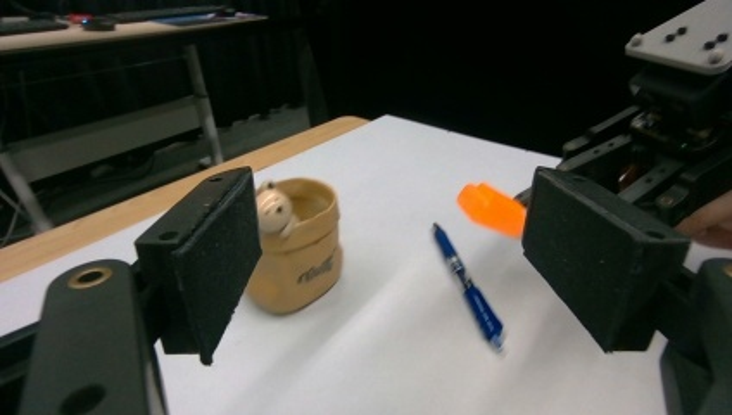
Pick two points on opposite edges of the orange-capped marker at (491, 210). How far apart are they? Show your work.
Actual size ≈ 2.2 cm
Edges: (483, 226), (501, 192)
Size in pixels = √((501 - 483)² + (226 - 192)²) = 38 px
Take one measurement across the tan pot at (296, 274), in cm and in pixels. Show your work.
Actual size ≈ 10.4 cm
Edges: (285, 311), (317, 182)
Size in pixels = √((317 - 285)² + (311 - 182)²) = 133 px
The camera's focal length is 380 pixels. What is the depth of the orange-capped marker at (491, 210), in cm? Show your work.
Depth = focal length · actual size / size in pixels = 380 · 2.2 / 38 = 22.0 cm
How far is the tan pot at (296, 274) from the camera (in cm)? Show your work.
Depth = focal length · actual size / size in pixels = 380 · 10.4 / 133 = 29.7 cm
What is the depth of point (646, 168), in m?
0.25
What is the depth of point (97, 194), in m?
1.74
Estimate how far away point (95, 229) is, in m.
0.42
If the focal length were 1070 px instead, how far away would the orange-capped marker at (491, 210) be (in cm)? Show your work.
Depth = focal length · actual size / size in pixels = 1070 · 2.2 / 38 = 61.9 cm
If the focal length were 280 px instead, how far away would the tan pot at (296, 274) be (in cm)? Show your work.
Depth = focal length · actual size / size in pixels = 280 · 10.4 / 133 = 21.9 cm
